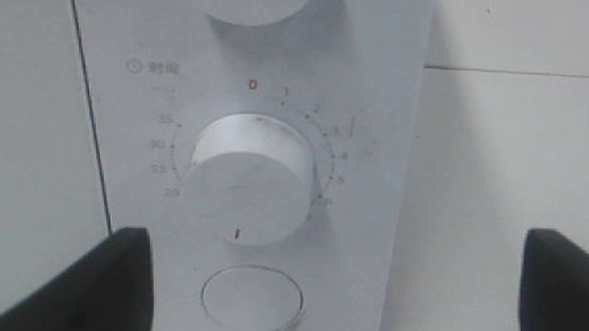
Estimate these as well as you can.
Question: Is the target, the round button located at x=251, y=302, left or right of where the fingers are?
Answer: Left.

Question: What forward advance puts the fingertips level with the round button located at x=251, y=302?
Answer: ~9.0 centimetres.

